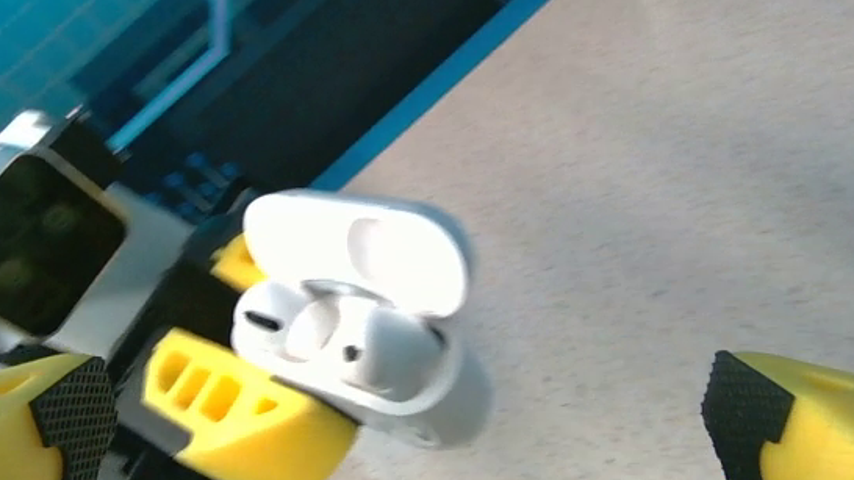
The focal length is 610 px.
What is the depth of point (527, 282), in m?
0.520
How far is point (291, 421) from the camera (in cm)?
13.0
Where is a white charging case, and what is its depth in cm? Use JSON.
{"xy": [398, 252], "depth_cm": 12.2}
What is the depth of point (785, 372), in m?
0.079
